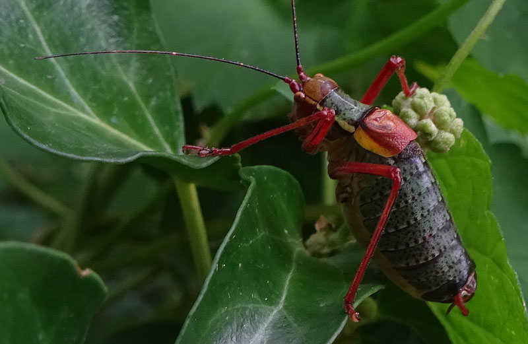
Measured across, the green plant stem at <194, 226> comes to 0.2 centimetres.
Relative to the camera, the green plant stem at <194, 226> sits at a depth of 7.7 centimetres.
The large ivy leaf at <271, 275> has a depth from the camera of 6.5 centimetres.
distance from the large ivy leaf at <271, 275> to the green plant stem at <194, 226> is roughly 1.4 centimetres
